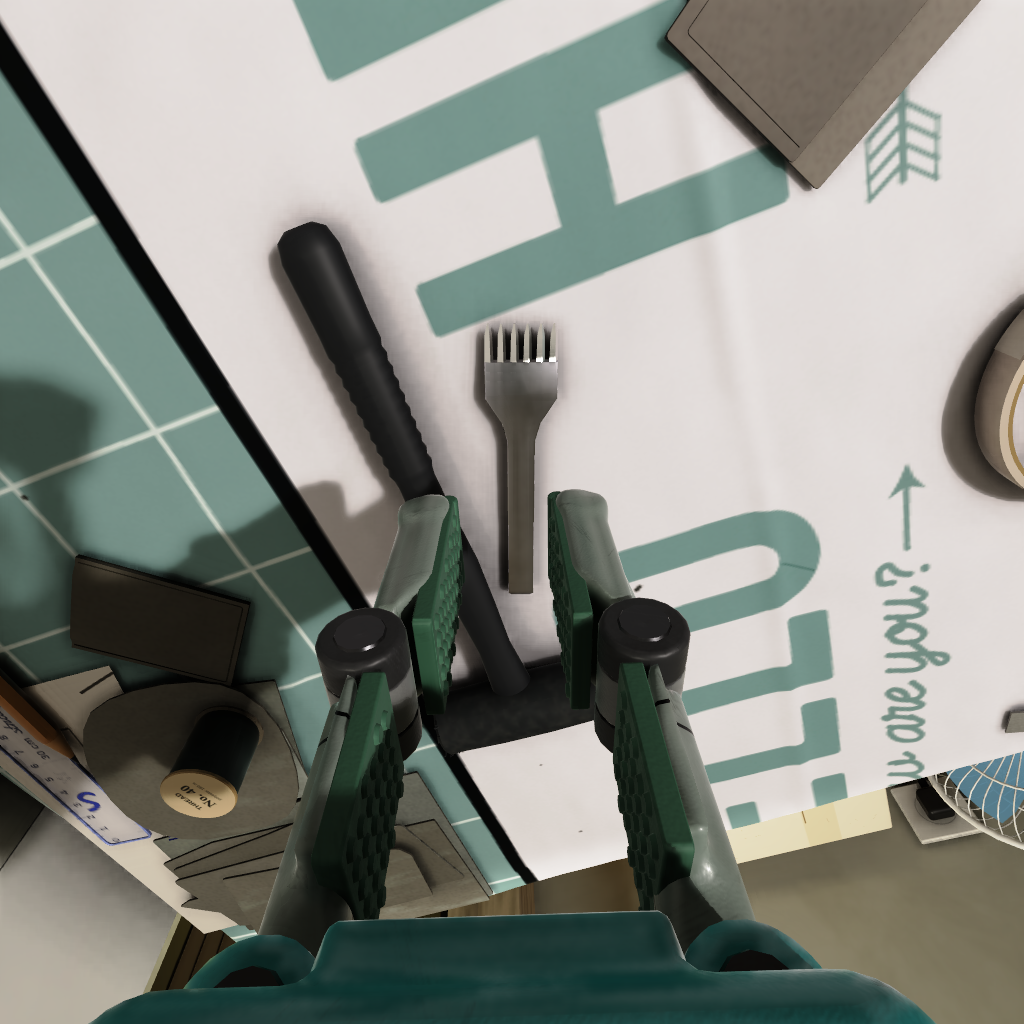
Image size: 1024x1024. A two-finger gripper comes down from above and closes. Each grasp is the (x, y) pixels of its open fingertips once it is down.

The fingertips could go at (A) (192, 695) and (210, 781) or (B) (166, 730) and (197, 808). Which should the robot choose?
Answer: A

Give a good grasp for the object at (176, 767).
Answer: [[161, 722], [282, 759]]

